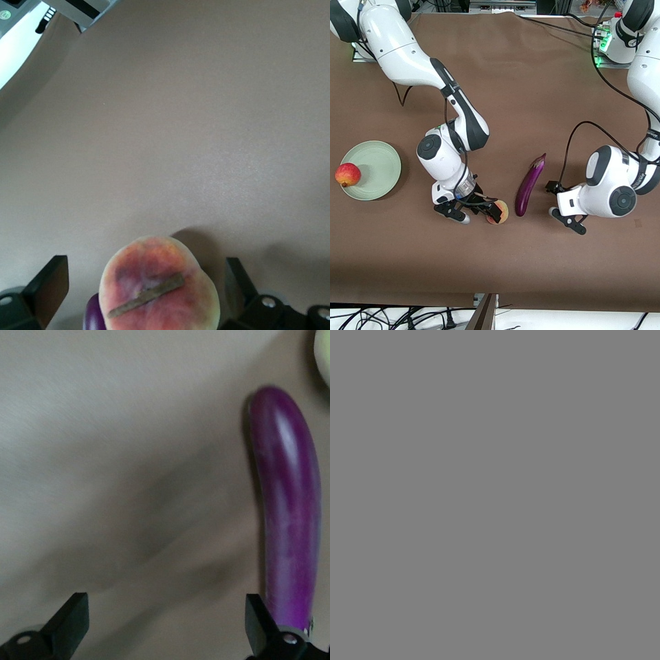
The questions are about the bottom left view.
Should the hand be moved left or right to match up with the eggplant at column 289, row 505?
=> Should be right.
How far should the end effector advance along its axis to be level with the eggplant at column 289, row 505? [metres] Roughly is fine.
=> Still 0.02 m.
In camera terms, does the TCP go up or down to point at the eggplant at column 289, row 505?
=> The answer is up.
